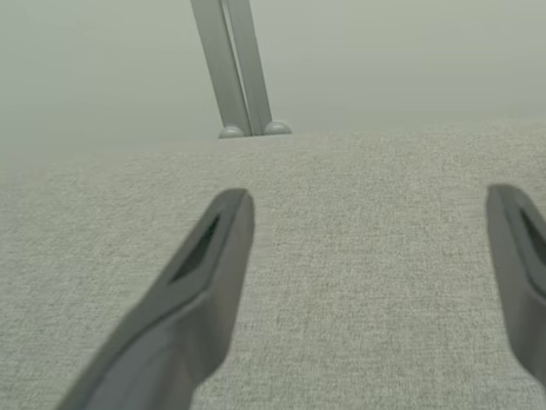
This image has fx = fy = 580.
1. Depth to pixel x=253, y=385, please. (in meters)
0.265
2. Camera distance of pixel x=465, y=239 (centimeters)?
31.7
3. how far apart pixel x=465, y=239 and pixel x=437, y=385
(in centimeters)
10.0
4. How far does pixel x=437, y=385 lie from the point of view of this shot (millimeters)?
244
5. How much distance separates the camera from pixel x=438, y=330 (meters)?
0.269
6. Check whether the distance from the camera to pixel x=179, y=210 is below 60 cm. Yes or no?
yes
